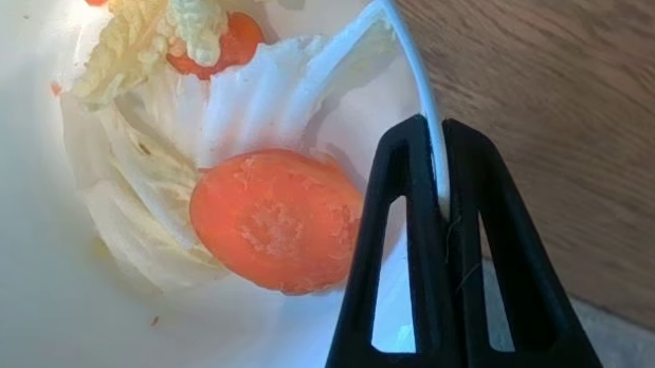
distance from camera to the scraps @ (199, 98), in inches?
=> ~6.3 in
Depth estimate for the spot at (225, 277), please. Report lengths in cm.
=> ~17.3 cm
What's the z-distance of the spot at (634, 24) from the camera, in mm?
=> ~515 mm
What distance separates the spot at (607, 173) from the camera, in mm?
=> ~569 mm
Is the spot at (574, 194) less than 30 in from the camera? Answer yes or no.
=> Yes
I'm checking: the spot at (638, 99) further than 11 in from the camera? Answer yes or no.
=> Yes
